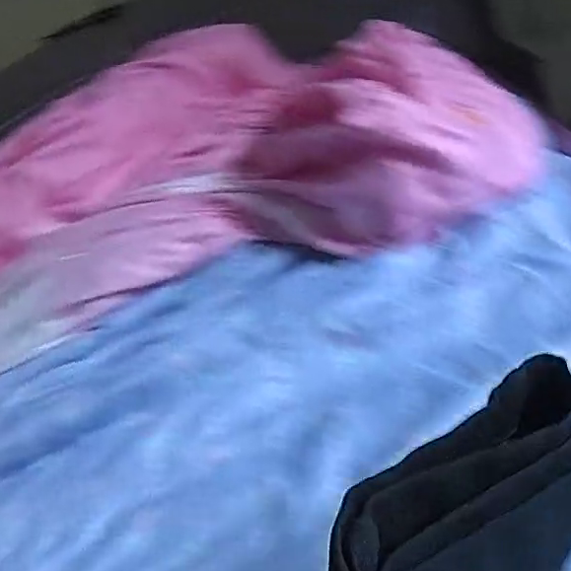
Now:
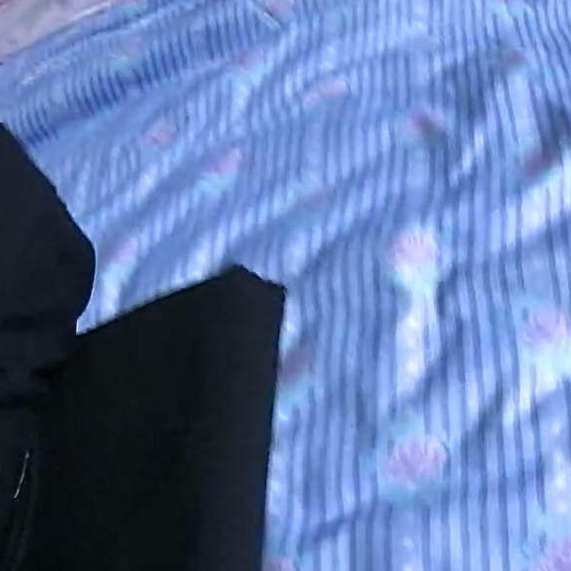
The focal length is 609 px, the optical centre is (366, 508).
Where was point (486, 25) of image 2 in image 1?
[332, 379]
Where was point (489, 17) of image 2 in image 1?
[336, 370]
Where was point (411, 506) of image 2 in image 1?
out of view
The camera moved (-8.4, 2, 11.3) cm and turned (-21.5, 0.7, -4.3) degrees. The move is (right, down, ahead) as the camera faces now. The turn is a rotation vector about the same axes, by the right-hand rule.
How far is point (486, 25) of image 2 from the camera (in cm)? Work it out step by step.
Match in image 1: (332, 379)
Lens distortion: too large to triangulate
Estimated depth ~ 25.1 cm
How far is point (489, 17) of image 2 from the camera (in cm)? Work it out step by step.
Match in image 1: (336, 370)
Lens distortion: too large to triangulate
Estimated depth ~ 25.1 cm
